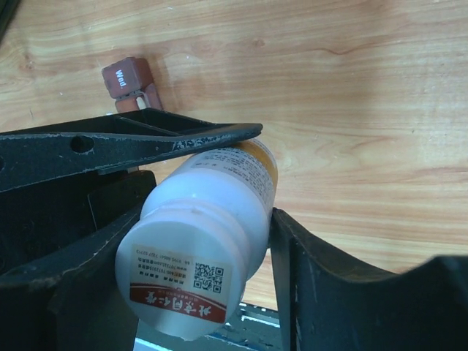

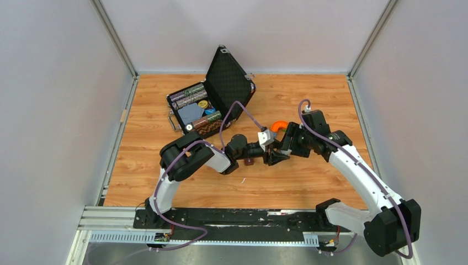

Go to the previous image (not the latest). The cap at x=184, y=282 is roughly 4 cm across.
